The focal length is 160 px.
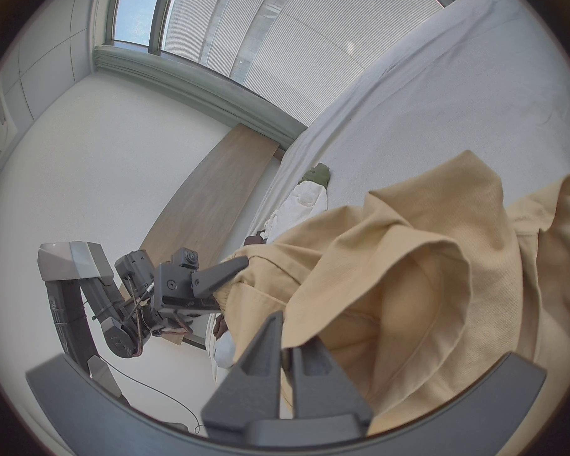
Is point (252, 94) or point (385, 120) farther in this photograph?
point (252, 94)

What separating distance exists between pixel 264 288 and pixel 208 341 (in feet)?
2.366

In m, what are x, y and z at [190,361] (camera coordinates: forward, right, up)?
(0.633, -0.501, -0.710)

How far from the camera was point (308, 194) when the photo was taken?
340mm

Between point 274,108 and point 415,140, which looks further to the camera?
point 274,108

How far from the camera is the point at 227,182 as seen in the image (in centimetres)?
97.2

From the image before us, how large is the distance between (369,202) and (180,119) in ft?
4.999

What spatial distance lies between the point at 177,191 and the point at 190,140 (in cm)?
47.7

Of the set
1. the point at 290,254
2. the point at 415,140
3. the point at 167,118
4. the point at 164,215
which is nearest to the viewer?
the point at 290,254

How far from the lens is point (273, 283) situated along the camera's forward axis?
5.01 inches

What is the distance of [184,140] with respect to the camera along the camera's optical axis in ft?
3.211

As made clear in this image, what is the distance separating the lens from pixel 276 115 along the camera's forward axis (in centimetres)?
104.7

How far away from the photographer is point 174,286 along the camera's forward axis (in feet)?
0.466

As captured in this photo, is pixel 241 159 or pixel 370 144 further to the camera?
pixel 241 159

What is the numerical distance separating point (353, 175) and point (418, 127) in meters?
0.140

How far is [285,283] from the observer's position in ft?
0.423

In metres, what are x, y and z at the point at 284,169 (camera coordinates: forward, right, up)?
(0.910, -0.002, 0.339)

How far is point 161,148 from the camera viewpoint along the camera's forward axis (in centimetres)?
87.3

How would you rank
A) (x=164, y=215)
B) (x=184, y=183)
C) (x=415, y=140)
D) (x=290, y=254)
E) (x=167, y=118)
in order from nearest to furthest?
(x=290, y=254) < (x=415, y=140) < (x=164, y=215) < (x=184, y=183) < (x=167, y=118)

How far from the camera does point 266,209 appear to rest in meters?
0.789

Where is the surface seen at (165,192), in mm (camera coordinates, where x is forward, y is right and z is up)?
(823, -712, 209)

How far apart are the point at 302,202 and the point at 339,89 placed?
106.7 cm

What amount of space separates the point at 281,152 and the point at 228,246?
2.937 ft
